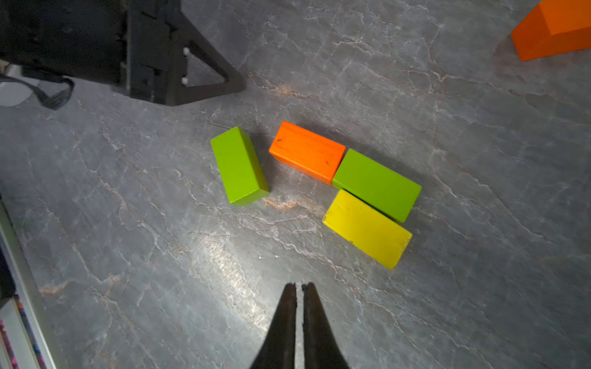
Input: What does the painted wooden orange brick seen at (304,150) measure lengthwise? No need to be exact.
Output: 59 mm
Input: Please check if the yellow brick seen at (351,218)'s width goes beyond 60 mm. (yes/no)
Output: No
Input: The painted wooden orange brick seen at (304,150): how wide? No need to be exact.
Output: 32 mm
